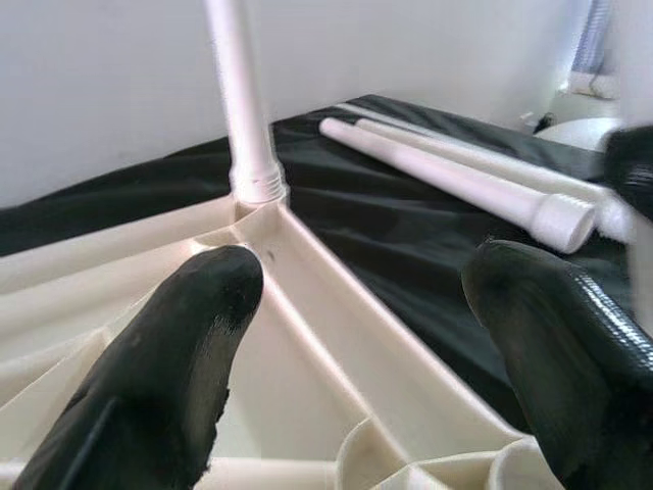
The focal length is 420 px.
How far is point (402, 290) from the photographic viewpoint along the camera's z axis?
0.983 feet

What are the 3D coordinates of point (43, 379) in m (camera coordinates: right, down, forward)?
(-0.159, 0.074, 0.227)

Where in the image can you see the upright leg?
(240,98)

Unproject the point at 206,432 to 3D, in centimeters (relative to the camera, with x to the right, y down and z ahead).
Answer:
(-2.1, 3.1, 7.0)

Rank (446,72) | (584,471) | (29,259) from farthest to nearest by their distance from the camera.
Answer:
1. (446,72)
2. (29,259)
3. (584,471)

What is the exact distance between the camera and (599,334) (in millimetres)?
61

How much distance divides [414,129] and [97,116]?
377 millimetres

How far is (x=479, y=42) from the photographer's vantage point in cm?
81.9

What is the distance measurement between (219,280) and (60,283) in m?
0.262

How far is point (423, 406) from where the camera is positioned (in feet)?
0.669

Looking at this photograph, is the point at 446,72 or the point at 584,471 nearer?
the point at 584,471

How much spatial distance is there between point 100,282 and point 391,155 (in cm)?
32.5

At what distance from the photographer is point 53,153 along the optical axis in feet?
1.377

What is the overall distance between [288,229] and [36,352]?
7.08 inches

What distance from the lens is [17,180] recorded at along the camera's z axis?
0.407 meters

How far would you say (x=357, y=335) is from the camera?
0.805ft

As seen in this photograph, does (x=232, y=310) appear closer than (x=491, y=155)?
Yes

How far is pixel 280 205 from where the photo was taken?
328mm
